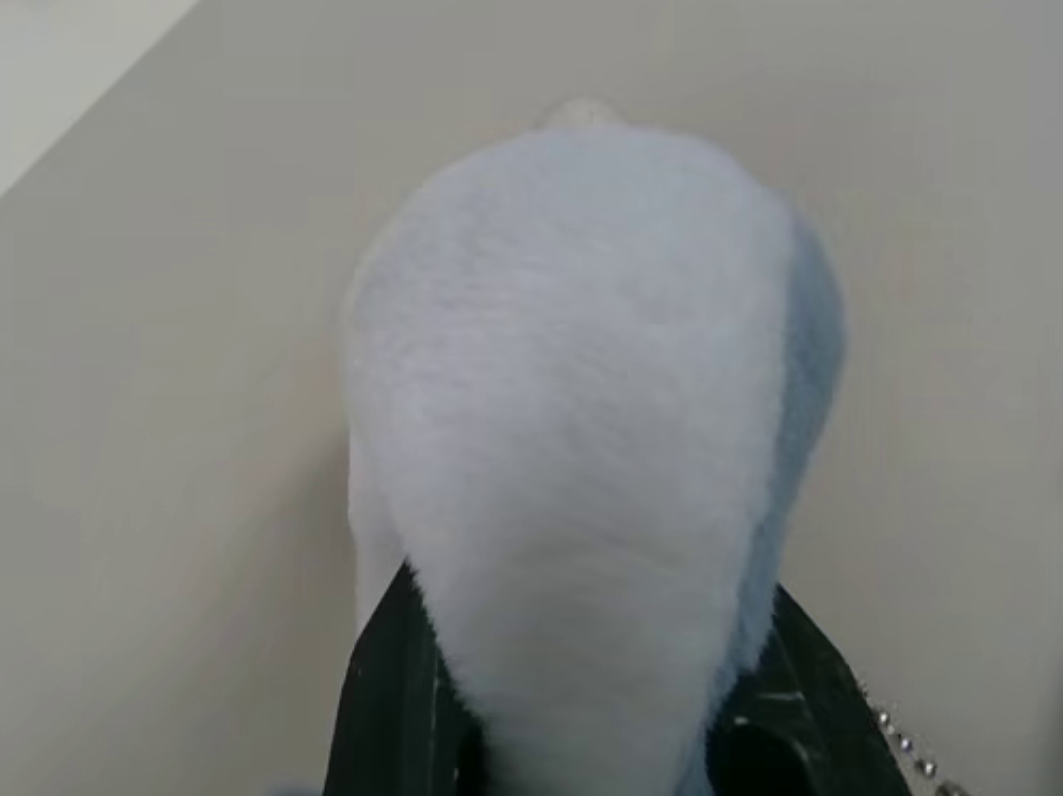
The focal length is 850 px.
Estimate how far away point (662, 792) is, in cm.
6.1
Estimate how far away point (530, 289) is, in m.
0.068
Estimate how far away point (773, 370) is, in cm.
6.6
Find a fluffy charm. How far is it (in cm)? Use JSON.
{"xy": [592, 321], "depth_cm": 6.5}
